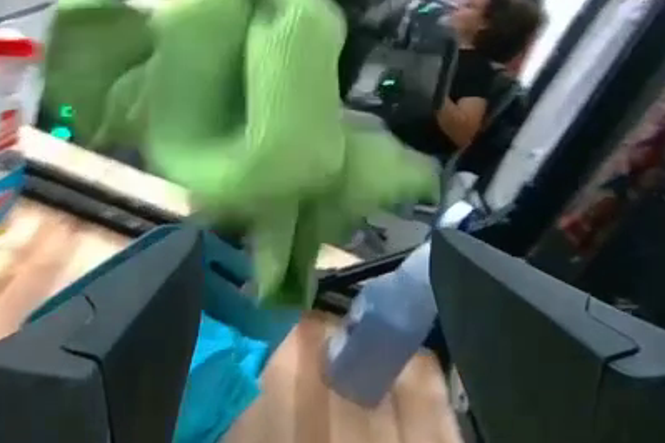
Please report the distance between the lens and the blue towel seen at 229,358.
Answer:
0.486 meters.
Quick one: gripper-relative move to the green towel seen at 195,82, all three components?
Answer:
Left: 0.048 meters / up: 0.004 meters / forward: 0.153 meters.
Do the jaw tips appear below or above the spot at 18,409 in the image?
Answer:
Above.
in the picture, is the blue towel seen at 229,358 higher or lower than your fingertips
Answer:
Lower.
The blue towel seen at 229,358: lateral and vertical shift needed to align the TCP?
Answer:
Left: 0.053 meters / down: 0.278 meters.
